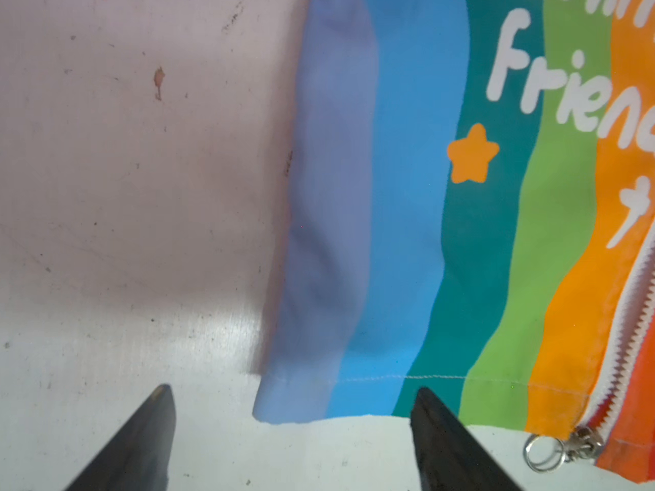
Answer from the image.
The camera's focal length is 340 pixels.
the zipper slider @ [583, 445] offset left or right of the fingertips - 149 millimetres to the right
the zipper slider @ [583, 445] forward separation from the gripper tips along the approach axis - 41 millimetres
wrist image vertical delta from the gripper's centerline to the zipper slider @ [583, 445] - 86 millimetres down
